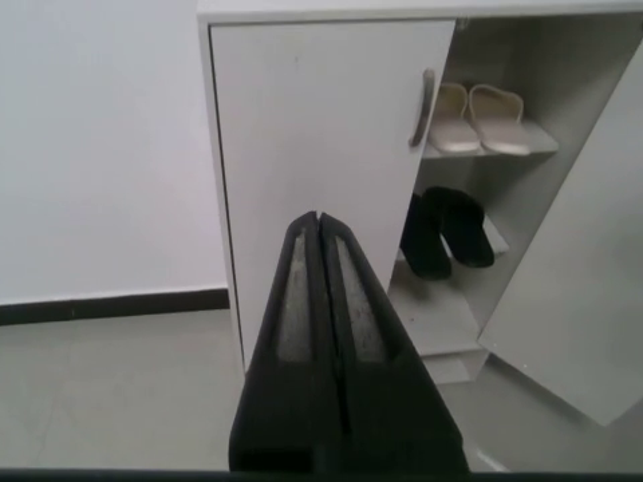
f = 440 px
How far is the closed door @ (311, 134) located from point (560, 415) (cm)? Use a full sentence.
The estimated distance from point (560, 415) to the closed door @ (311, 134) is 82.6 cm.

Looking at this photo, what's the depth of the closed door @ (311, 134) (cm)? Use a full sentence.
From the viewpoint of this photo, the closed door @ (311, 134) is 47.1 cm away.

By what amount is point (114, 24) deeper than point (327, 64) (cm)? Use a full sentence.
Seen from the camera, point (114, 24) lies further off than point (327, 64) by about 17.8 cm.

Check whether the distance from the camera to point (208, 339) is below 70 cm. Write 1 for yes and 0 for no.
0

Point (208, 339) to point (114, 24), how far (cm)? Use a full sentence.
The distance from point (208, 339) to point (114, 24) is 64.3 cm.

Give me the depth of point (324, 47). (in cm) Use a full sentence.
Along the camera's viewing axis, point (324, 47) is 41.2 cm out.

